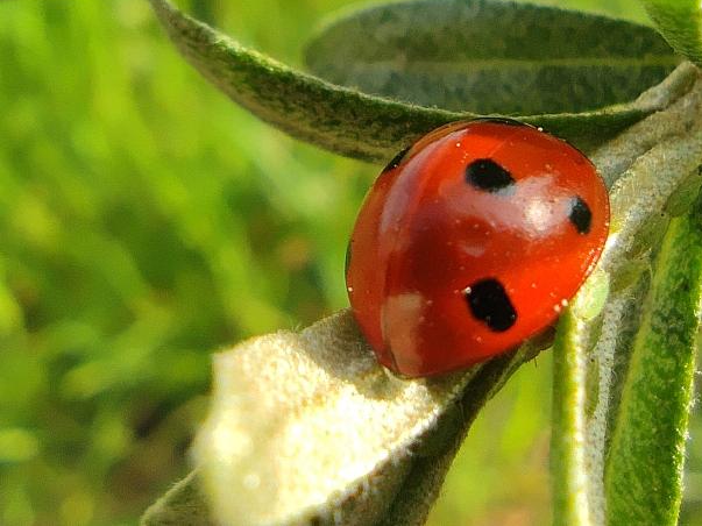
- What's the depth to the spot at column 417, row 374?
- Around 3 cm
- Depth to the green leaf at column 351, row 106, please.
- Around 4 cm
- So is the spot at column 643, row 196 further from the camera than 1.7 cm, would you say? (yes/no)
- Yes
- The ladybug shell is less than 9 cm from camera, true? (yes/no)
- Yes
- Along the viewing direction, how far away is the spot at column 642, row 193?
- Around 3 cm
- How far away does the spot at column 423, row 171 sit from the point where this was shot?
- Around 4 cm
